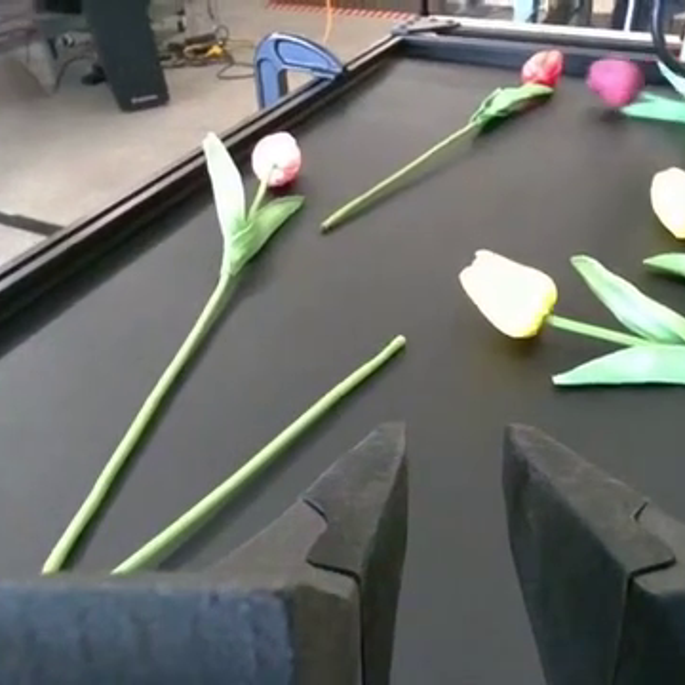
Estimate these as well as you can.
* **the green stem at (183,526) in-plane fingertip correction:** Left 88 mm, then down 77 mm.
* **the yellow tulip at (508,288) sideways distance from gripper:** Right 36 mm.
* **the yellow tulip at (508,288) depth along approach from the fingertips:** 175 mm.
